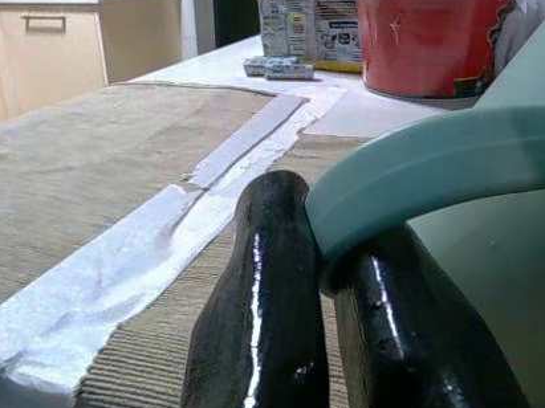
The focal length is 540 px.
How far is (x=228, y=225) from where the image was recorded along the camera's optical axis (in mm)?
218

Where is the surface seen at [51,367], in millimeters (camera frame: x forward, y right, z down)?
(146, -59, 43)

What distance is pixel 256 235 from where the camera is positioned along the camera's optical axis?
7.5 cm

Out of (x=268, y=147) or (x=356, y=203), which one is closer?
(x=356, y=203)

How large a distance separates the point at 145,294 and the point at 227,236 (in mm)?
45

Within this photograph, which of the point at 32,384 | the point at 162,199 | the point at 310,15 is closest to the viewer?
the point at 32,384

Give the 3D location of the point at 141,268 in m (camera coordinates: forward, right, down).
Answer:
(0.190, -0.046, 0.022)

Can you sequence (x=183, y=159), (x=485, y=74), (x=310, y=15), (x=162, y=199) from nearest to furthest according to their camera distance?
1. (x=162, y=199)
2. (x=183, y=159)
3. (x=485, y=74)
4. (x=310, y=15)

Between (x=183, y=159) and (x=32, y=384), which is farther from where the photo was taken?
(x=183, y=159)

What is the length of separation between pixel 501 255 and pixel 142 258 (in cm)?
13.4

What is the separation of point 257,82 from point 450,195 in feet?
1.364

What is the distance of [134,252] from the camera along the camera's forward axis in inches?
7.89

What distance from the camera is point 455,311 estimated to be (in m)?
0.066

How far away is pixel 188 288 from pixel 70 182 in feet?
0.388

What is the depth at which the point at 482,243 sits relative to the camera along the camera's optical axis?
100 millimetres

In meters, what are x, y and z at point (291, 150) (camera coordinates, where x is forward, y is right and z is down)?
(0.305, 0.010, -0.031)

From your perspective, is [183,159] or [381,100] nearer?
[183,159]

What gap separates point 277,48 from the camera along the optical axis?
0.535m

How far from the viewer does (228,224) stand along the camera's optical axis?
219 mm

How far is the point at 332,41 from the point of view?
495 millimetres

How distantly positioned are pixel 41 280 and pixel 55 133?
0.588 feet

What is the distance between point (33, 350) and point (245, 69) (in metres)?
0.384

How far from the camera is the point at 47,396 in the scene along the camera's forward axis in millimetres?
140
